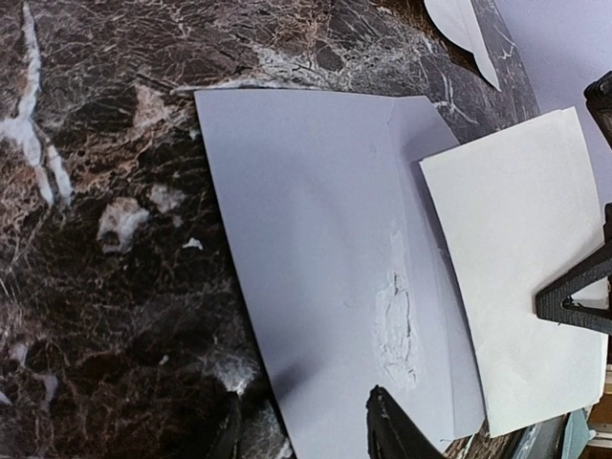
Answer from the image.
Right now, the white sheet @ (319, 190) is 76 millimeters from the gripper tips.
